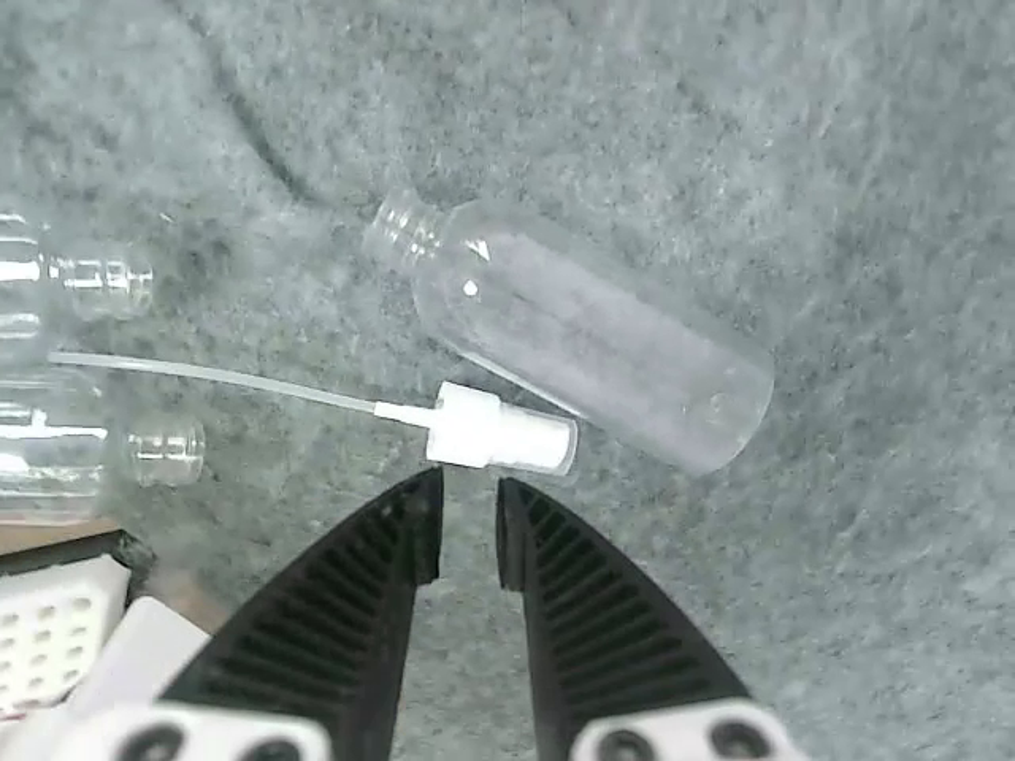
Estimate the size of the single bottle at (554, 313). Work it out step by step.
Physical size ≈ 13.6 cm
Edge pixels: (374, 219), (761, 422)
Size in pixels = √((761 − 374)² + (422 − 219)²) = 437 px
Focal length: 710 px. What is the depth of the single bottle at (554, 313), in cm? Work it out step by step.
Depth = focal length × physical size / size in pixels = 710 × 13.6 / 437 = 22.1 cm
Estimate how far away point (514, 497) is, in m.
0.130
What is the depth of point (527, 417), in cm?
21.5
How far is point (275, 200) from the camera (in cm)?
19.5
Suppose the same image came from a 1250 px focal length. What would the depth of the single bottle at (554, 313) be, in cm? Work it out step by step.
Depth = focal length × physical size / size in pixels = 1250 × 13.6 / 437 = 38.9 cm
